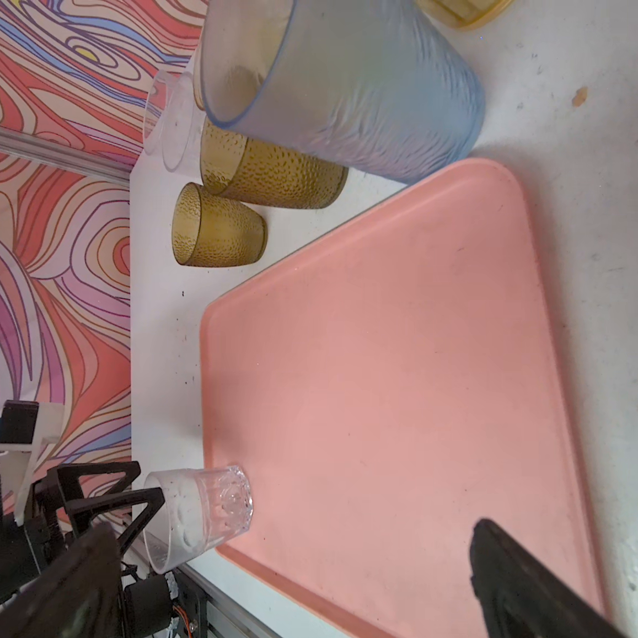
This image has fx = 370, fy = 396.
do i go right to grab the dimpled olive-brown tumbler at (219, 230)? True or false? false
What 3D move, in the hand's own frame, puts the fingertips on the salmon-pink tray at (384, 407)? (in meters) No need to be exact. Move 0.06 meters right, 0.07 meters down and 0.15 meters forward.
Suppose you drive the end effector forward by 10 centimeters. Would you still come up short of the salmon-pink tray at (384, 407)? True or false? true
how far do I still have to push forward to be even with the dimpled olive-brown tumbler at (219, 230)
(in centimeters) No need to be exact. 28 centimeters from the fingertips.
